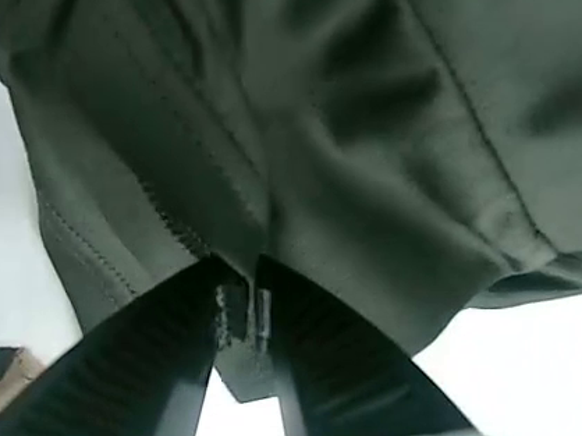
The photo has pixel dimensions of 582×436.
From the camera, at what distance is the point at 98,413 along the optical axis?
0.088 m

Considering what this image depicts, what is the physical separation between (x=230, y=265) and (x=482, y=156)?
0.191ft

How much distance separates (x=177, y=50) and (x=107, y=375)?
0.230 feet

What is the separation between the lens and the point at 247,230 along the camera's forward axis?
0.142 meters

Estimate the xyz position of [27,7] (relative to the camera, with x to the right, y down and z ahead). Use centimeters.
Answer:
(-5.5, -4.3, 12.7)

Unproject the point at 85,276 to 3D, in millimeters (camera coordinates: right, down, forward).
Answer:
(-52, 15, 159)

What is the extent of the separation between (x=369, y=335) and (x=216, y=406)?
0.321 ft

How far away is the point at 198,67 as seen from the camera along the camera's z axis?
134mm

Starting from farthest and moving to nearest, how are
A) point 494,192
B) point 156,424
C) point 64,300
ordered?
point 64,300 > point 494,192 > point 156,424

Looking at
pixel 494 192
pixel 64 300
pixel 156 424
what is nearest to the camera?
pixel 156 424

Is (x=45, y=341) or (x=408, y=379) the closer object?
(x=408, y=379)

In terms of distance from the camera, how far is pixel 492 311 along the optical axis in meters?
0.169

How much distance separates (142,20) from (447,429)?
3.85 inches

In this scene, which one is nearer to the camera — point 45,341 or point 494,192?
point 494,192

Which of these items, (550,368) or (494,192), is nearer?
(494,192)

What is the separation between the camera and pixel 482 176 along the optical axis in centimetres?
13.5

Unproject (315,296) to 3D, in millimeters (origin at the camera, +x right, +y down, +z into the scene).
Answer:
(5, 15, 120)

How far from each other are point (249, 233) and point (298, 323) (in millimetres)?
36

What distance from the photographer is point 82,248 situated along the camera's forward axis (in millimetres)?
153

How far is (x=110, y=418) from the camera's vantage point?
8.7 cm

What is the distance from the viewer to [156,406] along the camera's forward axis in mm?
91

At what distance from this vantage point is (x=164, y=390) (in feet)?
0.309
